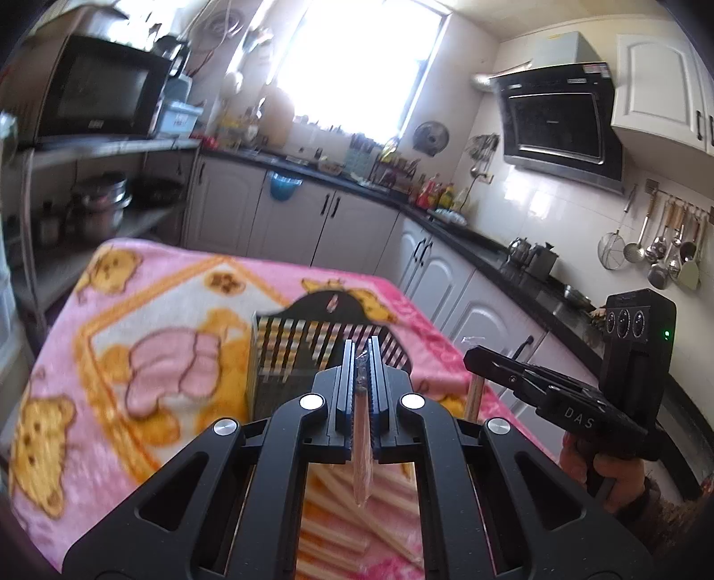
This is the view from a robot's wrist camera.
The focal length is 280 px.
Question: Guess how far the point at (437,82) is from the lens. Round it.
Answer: 1.74 m.

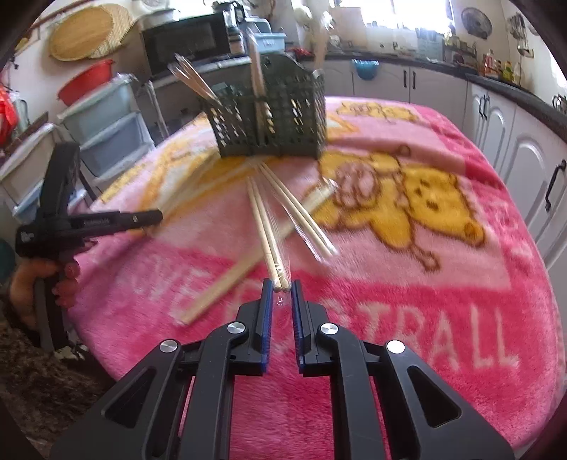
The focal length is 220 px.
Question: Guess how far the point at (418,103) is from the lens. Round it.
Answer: 1.04 m.

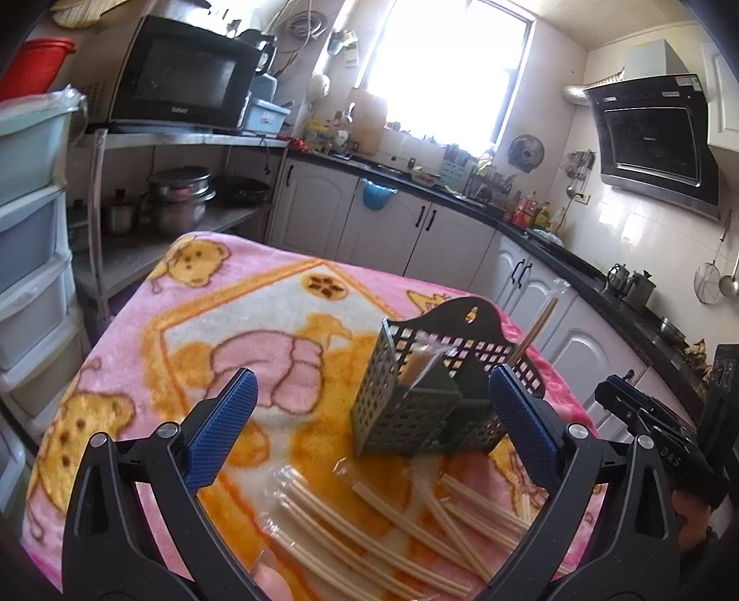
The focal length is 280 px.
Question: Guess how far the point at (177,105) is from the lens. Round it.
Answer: 0.44 m.

